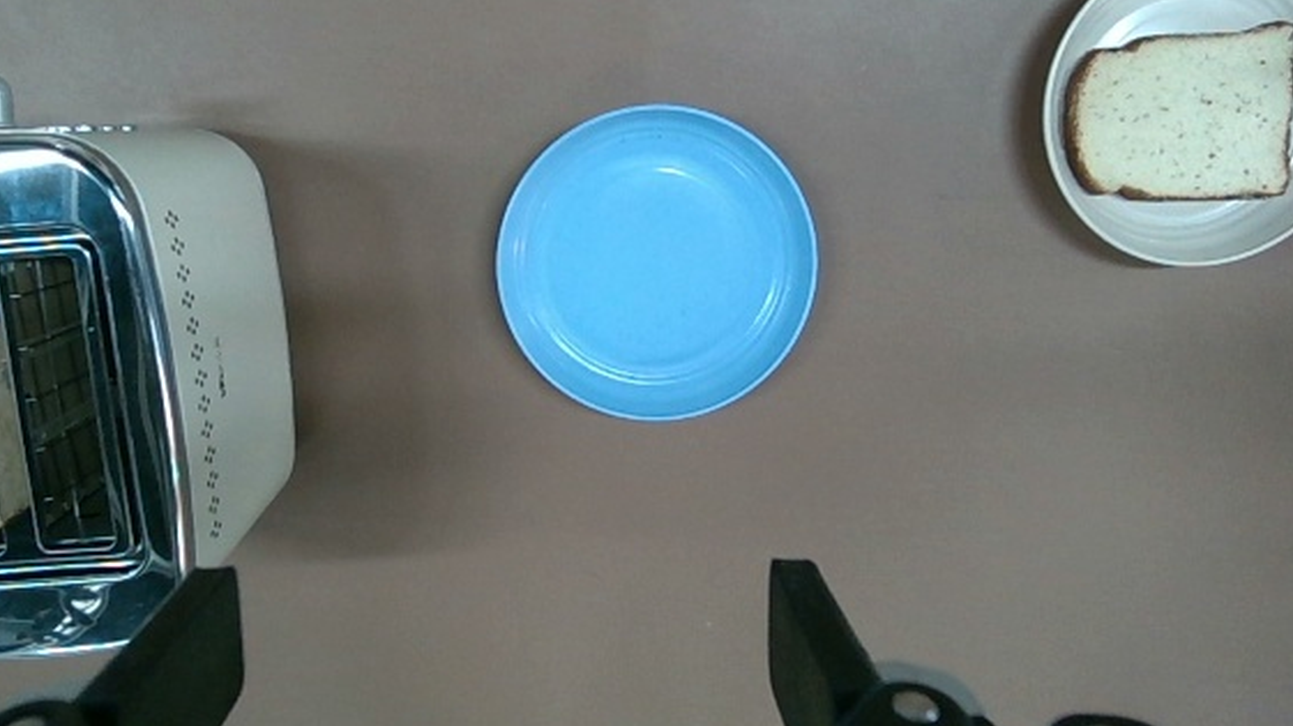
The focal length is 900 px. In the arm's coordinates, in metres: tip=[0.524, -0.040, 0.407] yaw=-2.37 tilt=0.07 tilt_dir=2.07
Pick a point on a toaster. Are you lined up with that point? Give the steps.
Toaster: at (107, 250)
Where the gripper would land: (563, 241)
Error right in the image ≈ -0.200 m
Error up in the image ≈ 0.026 m
Image right, in the arm's axes = (cos(yaw), sin(yaw)) = (cos(-2.37), sin(-2.37)) = (-0.717, -0.697)
Image up, in the arm's axes = (-sin(yaw), cos(yaw)) = (0.697, -0.717)
Move = error right * image right + error up * image up = -0.200 * (-0.717, -0.697) + 0.026 * (0.697, -0.717) = (0.162, 0.121) m
Target = tip + move = (0.524, -0.040) + (0.162, 0.121) = (0.686, 0.081) m
Length of the move = sqrt(0.162^2 + 0.121^2) = 0.202 m
Lined up (within 0.02 m)? 0.202 >= 0.02, so no
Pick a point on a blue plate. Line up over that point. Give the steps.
Blue plate: at (655, 233)
Where the gripper would land: (563, 241)
Error right in the image ≈ 0.058 m
Error up in the image ≈ 0.004 m
Image right, in the arm's axes = (cos(yaw), sin(yaw)) = (cos(-2.37), sin(-2.37)) = (-0.717, -0.697)
Image up, in the arm's axes = (-sin(yaw), cos(yaw)) = (0.697, -0.717)
Move = error right * image right + error up * image up = 0.058 * (-0.717, -0.697) + 0.004 * (0.697, -0.717) = (-0.039, -0.043) m
Target = tip + move = (0.524, -0.040) + (-0.039, -0.043) = (0.485, -0.083) m
Length of the move = sqrt((-0.039)^2 + (-0.043)^2) = 0.058 m
Lined up before the move (within 0.02 m)? 0.058 >= 0.02, so no
